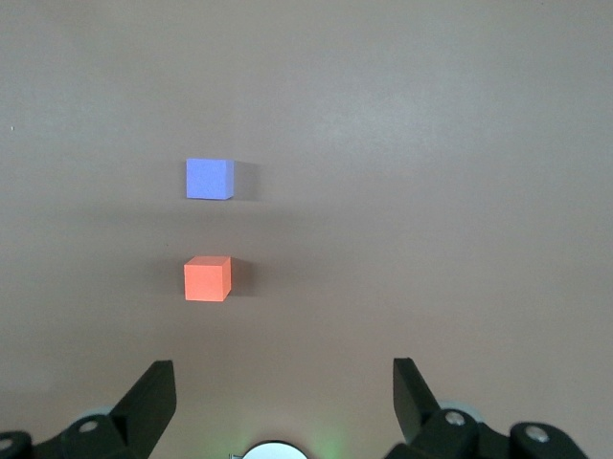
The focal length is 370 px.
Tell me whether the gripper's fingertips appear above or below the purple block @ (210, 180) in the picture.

The gripper's fingertips appear below the purple block @ (210, 180) in the picture.

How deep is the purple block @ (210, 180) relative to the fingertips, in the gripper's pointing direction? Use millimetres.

Around 411 mm forward.

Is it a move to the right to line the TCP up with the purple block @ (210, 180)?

Nope

